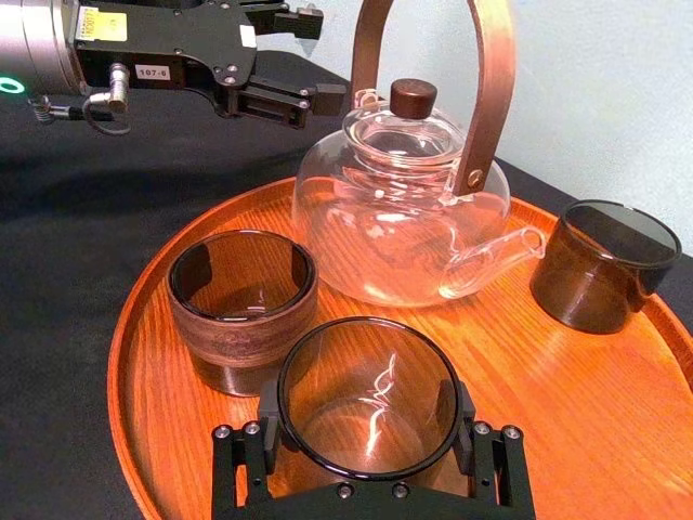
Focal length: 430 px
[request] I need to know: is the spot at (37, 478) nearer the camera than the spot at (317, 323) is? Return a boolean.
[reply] True
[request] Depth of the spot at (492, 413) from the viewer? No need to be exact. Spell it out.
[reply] Twenty-two centimetres.
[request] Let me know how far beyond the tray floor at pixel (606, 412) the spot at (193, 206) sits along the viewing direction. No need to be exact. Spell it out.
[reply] Thirteen centimetres.
